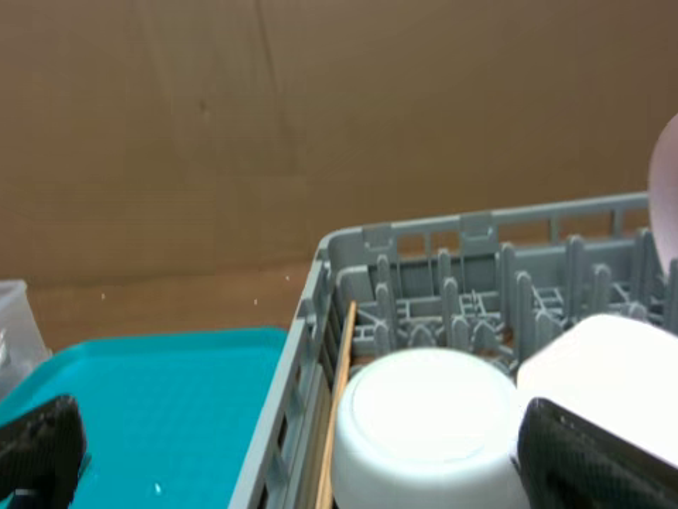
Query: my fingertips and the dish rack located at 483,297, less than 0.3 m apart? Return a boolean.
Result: False
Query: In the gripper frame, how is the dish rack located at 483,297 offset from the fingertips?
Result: 0.178 m right, then 0.155 m down, then 0.319 m forward
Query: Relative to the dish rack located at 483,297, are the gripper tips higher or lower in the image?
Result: Lower
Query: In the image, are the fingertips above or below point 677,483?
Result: Above
